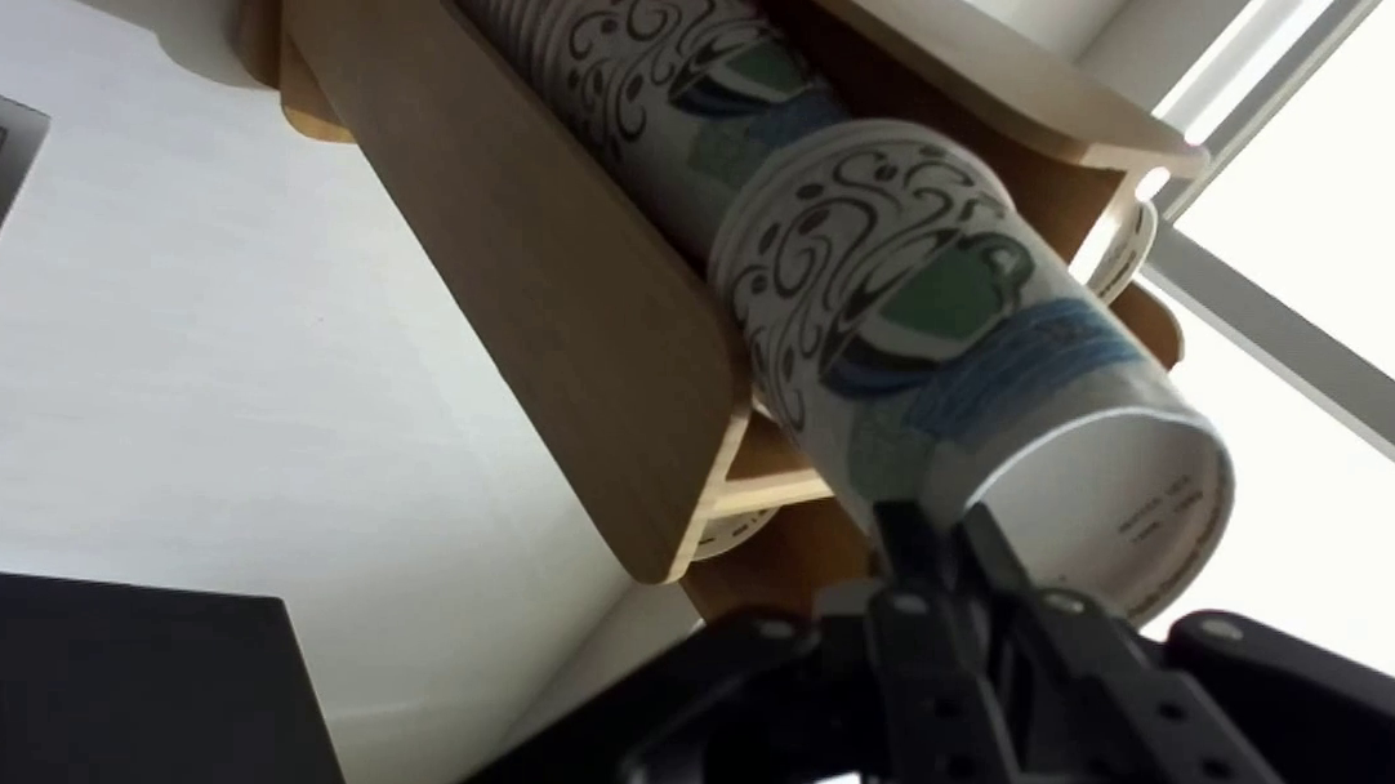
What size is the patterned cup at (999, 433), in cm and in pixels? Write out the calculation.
Actual size ~ 13.1 cm
Edge pixels: (766, 164), (1155, 613)
Apparent size = sqrt((1155 - 766)**2 + (613 - 164)**2) = 594 px
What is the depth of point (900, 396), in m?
0.179
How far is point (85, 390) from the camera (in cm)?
61.9
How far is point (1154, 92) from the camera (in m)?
0.925
